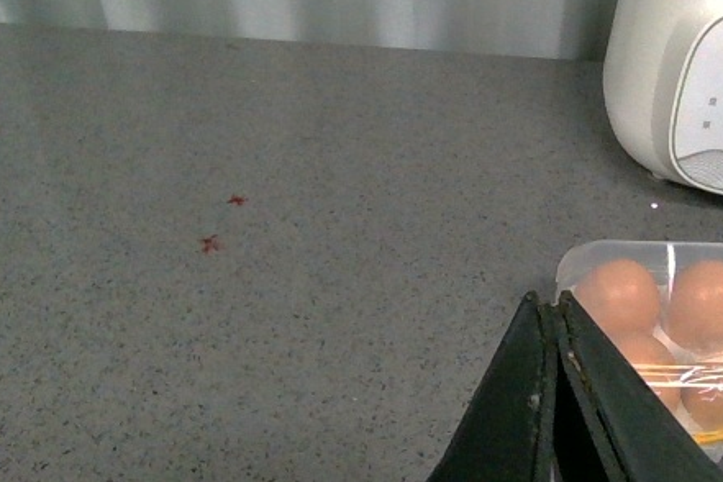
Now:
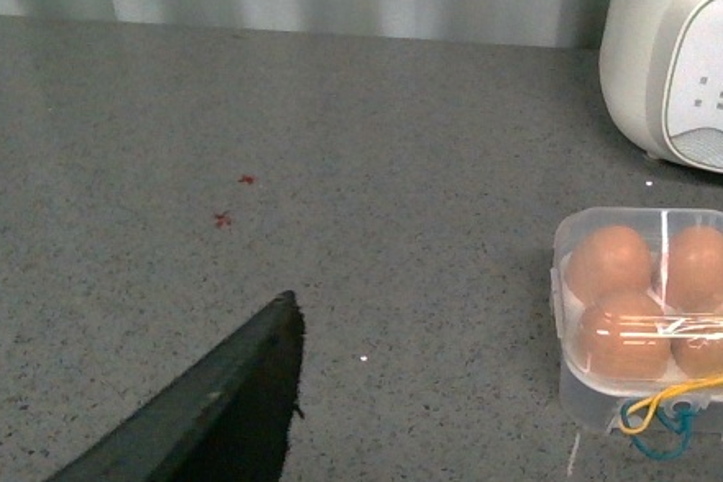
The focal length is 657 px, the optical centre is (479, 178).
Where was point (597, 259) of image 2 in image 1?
[603, 296]
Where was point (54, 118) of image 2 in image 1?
[39, 133]
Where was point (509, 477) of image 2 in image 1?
out of view
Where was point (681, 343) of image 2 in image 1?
[692, 393]
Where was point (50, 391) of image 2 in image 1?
[19, 435]
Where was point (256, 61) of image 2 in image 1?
[250, 72]
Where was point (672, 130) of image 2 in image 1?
[679, 152]
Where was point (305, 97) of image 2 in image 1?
[299, 111]
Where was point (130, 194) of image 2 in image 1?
[114, 215]
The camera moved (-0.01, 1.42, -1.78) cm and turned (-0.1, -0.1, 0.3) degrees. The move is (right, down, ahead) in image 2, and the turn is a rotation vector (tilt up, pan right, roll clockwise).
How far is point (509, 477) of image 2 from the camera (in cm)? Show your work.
Match in image 1: out of view, so can't triangulate
Estimated depth ≈ 27.1 cm
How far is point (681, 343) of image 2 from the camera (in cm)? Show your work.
Match in image 1: (692, 393)
Lens distortion: small
Corrected for the turn = (692, 393) rotated by (0.1, 0.1, -0.3) degrees = (694, 391)
Shift in y = 391 - 343 = 48 px
Pixels from centre = 391 - 178 = 213 px
Depth = (focal length * move down - pixels from centre * move ahead) / shift = (657 * 1.42 - 213 * (-1.78)) / 48 = (932.94 - (-379.14)) / 48 = 1312.08 / 48 = 27.3 cm
